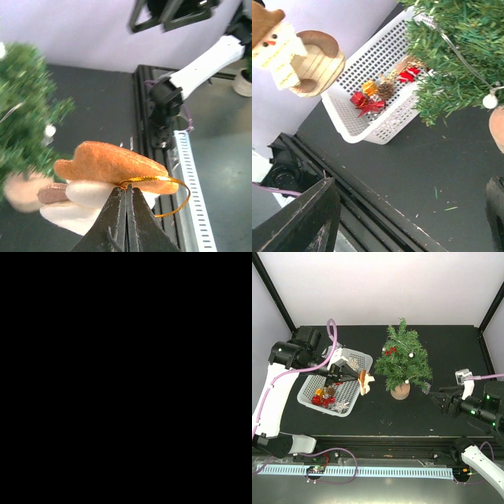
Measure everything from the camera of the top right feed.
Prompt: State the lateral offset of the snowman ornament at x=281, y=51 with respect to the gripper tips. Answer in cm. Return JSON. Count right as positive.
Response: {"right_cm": -13}

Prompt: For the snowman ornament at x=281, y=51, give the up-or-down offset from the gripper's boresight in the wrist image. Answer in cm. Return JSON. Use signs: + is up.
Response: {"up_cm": 1}

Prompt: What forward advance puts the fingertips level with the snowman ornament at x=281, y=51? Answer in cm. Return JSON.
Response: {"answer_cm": 17}

